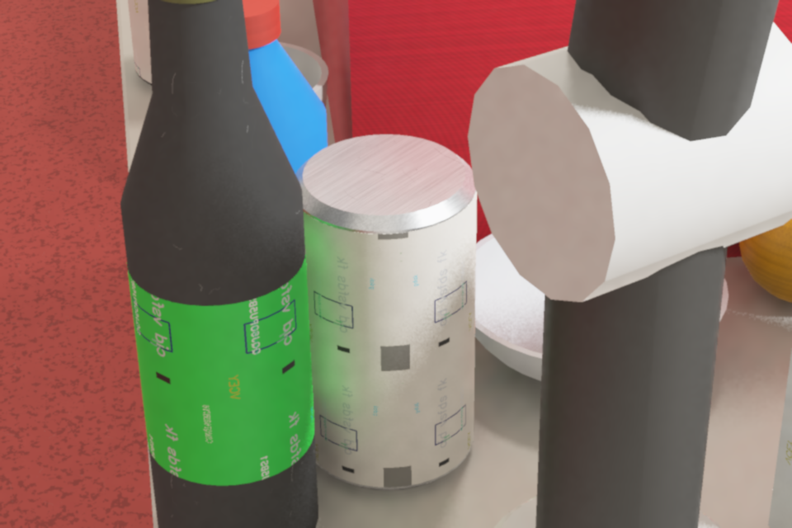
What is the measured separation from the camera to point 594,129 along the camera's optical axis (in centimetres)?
44.2

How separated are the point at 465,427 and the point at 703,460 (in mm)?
138

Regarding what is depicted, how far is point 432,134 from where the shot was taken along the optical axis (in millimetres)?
740

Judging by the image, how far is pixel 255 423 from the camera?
587 mm

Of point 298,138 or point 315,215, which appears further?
point 298,138

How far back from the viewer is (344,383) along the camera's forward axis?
0.63 m

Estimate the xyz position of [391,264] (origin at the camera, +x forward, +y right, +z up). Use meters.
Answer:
(0.596, -0.002, 0.000)

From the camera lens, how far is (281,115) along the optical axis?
65.3 cm

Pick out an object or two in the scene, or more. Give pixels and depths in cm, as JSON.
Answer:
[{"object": "can", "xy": [390, 308], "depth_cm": 60.6}]

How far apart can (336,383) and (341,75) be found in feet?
0.66

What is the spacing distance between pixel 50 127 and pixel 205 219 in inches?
69.26

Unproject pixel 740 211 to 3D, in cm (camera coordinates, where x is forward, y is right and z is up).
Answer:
(47.1, 9.4, 1.4)

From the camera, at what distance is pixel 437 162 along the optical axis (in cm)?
62.1

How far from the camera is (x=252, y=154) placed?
21.48 inches

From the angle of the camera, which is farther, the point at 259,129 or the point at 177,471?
the point at 177,471

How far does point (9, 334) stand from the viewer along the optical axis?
1855 mm

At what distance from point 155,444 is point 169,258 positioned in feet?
0.28

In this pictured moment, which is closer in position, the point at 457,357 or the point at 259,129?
the point at 259,129
